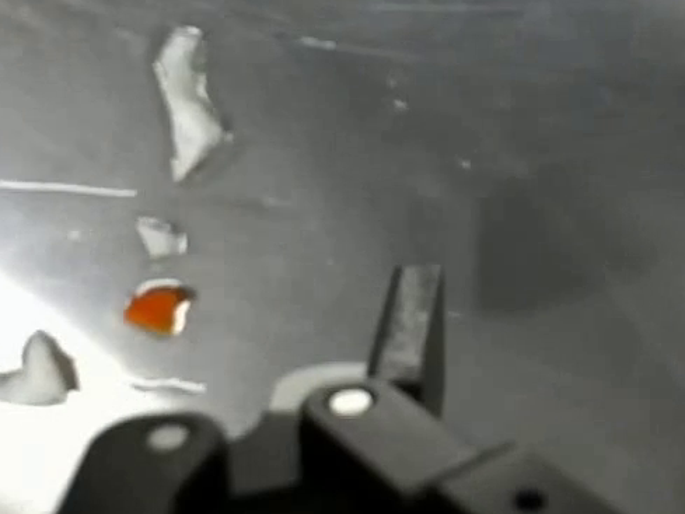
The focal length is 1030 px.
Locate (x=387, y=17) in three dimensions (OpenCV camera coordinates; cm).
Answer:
(0.7, -3.7, 15.8)

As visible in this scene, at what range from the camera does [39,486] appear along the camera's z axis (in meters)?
0.192

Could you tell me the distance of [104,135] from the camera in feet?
0.556

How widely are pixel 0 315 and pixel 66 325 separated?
0.034ft

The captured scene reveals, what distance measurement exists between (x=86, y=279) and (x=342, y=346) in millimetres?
43

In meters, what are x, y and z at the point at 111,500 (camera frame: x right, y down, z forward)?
(-0.021, 0.022, 0.102)

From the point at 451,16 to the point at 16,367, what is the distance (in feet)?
0.305

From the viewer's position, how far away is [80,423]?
18.7 cm

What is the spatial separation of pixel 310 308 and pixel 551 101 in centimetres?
5.3

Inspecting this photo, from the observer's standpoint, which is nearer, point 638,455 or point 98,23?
point 98,23

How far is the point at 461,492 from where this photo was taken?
0.090 m

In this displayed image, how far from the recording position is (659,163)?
16.3 cm

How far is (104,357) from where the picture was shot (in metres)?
0.183

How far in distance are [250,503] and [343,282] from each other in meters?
0.070

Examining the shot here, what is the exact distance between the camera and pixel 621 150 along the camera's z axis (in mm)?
163

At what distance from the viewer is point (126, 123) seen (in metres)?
0.168

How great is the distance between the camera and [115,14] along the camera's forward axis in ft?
0.533

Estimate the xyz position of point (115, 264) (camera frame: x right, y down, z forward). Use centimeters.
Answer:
(-3.6, 0.1, 17.7)

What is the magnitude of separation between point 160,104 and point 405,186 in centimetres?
4.0
